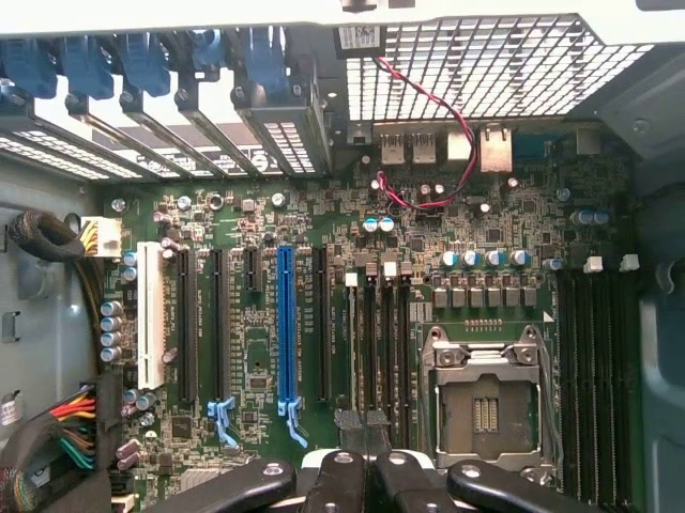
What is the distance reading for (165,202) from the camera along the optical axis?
26.1 centimetres

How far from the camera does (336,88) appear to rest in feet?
0.586

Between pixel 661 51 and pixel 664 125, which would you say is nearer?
pixel 661 51

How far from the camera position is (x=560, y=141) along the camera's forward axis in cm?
24.6

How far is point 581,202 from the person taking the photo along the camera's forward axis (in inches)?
9.89

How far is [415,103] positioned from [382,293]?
0.108 meters

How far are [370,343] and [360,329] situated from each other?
1.0 centimetres

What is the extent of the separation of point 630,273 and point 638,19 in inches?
6.73

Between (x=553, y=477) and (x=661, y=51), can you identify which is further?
(x=553, y=477)

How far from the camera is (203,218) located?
260 mm

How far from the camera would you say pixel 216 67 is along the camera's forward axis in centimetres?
14.8

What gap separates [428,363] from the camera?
0.817 ft

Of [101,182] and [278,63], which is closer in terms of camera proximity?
[278,63]

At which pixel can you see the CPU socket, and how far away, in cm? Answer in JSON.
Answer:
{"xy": [482, 401], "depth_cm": 24.7}

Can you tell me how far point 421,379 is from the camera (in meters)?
0.246

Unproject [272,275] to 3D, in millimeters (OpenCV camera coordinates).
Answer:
(-42, 8, 257)

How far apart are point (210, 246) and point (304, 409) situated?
0.377ft

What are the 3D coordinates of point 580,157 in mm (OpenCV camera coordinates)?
(135, -59, 237)
